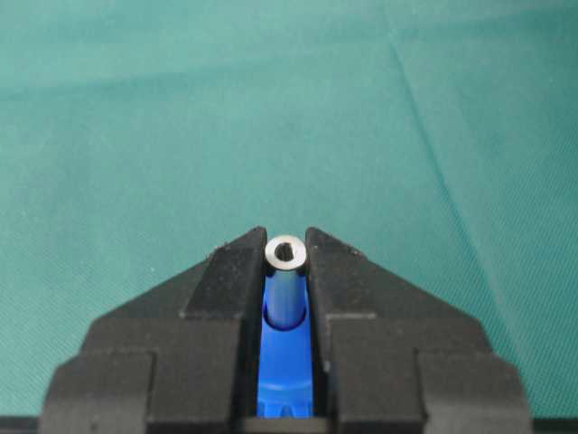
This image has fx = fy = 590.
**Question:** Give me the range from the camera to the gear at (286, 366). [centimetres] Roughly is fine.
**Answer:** 17 cm.

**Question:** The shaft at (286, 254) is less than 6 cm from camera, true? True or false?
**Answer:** False.

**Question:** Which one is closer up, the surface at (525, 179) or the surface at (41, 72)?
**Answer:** The surface at (525, 179).

